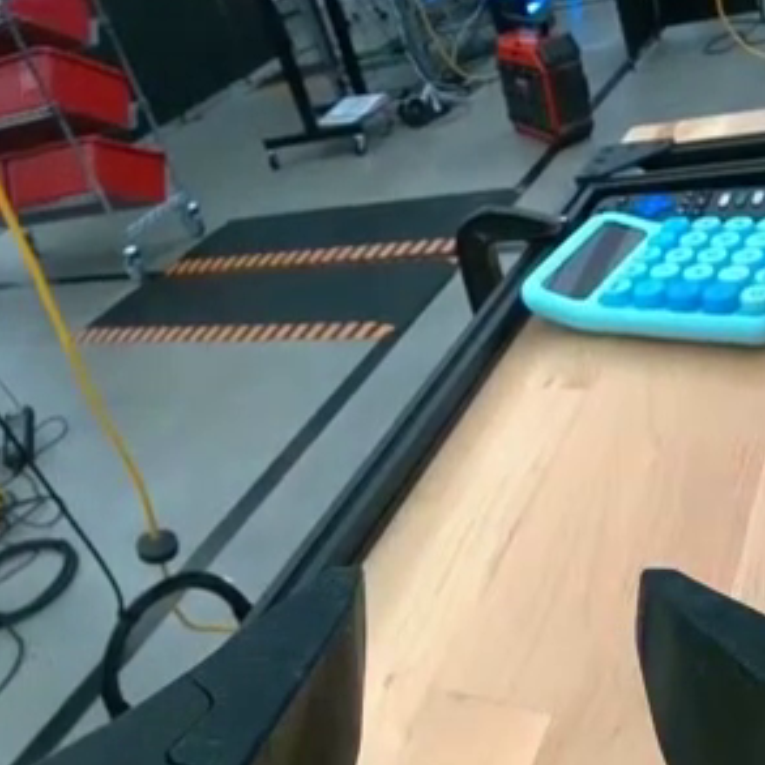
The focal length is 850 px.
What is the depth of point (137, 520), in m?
2.006
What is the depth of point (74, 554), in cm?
197.1
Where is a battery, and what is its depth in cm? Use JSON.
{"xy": [544, 79], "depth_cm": 310.5}
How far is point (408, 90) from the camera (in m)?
4.111
